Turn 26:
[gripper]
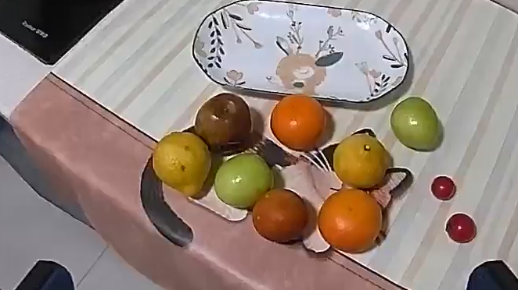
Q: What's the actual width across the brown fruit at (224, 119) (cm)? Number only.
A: 6.6
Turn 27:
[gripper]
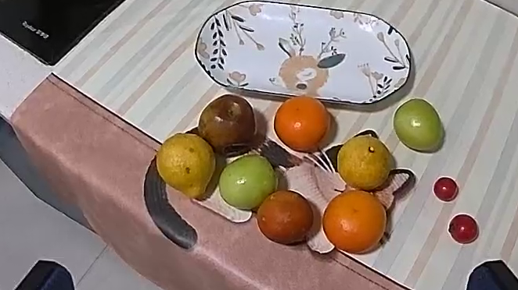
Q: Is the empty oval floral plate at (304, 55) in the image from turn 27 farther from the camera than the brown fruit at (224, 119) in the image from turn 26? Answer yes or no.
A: yes
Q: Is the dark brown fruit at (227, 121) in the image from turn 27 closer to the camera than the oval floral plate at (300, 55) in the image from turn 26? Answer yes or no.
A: yes
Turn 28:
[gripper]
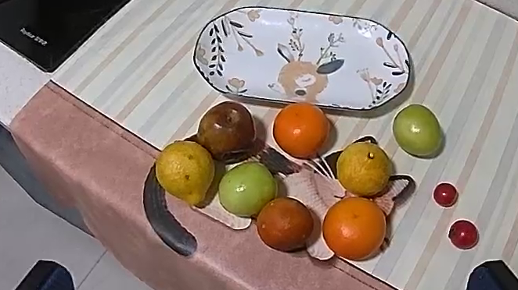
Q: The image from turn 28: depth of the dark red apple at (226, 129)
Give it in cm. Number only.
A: 51.4
